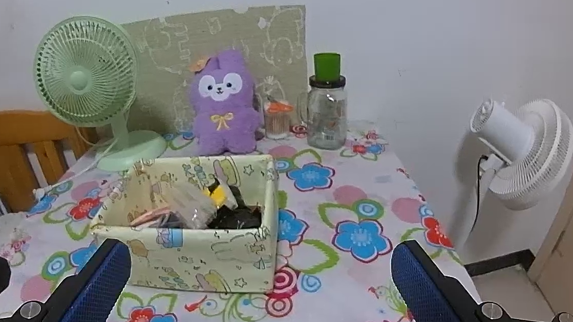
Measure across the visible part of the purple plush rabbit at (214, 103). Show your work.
True span ≈ 12.7 cm
Opposite edges: (192, 105), (252, 100)
Span in the image = √((252 - 192)² + (105 - 100)²) = 60 px
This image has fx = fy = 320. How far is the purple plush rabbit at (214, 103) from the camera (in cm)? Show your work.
Distance from the camera = focal length · true span / span in the image = 320 · 12.7 / 60 = 67.7 cm
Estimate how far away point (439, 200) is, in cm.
85.1
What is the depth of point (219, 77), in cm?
64.0
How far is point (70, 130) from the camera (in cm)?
73.4
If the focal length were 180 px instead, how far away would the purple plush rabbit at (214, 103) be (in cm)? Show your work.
Distance from the camera = focal length · true span / span in the image = 180 · 12.7 / 60 = 38.1 cm
